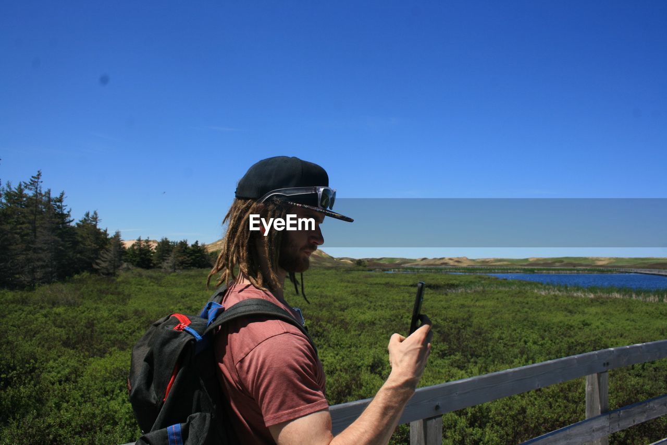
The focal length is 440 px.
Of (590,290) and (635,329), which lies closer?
(635,329)

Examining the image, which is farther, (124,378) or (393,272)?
(393,272)

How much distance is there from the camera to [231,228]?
4.67 ft

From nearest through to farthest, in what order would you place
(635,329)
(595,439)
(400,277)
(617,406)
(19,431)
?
1. (595,439)
2. (19,431)
3. (617,406)
4. (635,329)
5. (400,277)

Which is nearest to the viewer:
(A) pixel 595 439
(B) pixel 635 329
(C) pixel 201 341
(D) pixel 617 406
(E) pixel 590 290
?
(C) pixel 201 341

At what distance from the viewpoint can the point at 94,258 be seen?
3944 centimetres

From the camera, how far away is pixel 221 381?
3.75ft

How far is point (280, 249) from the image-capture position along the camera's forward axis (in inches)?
54.1

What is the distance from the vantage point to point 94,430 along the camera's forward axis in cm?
534

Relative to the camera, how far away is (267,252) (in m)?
1.33

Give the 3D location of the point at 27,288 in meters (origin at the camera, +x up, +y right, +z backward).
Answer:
(-3.21, -14.85, -21.16)

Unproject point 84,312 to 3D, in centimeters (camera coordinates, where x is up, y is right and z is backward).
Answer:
(-293, -810, -1417)

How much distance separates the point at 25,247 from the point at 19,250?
10.1 feet

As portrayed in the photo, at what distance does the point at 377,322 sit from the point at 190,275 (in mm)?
20355

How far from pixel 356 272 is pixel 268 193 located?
44318 millimetres

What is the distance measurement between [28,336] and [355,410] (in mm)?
11485

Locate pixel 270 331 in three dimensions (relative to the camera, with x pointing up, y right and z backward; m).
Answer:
(-0.26, -0.15, -1.05)

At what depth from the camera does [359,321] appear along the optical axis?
14.2 metres

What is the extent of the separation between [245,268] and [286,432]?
1.70ft

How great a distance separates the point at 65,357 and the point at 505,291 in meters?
23.4

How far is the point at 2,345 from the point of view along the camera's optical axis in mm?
8859

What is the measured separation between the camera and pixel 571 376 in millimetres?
3096

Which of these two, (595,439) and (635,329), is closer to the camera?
(595,439)
